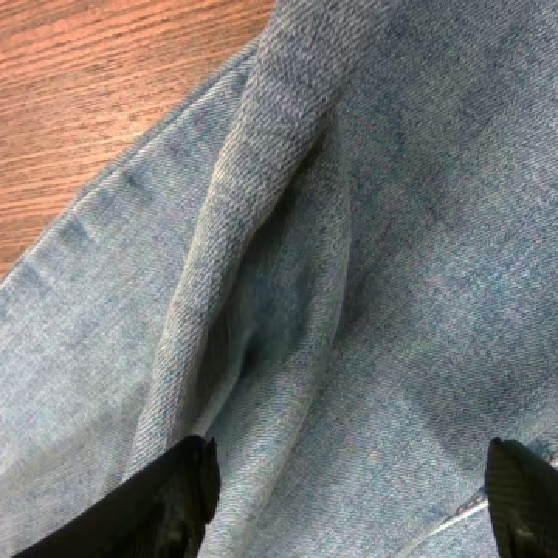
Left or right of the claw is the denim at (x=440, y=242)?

right

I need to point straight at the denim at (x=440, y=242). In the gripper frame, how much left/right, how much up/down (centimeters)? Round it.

right: 2, up: 3

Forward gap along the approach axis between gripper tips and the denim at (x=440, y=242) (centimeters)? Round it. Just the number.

4

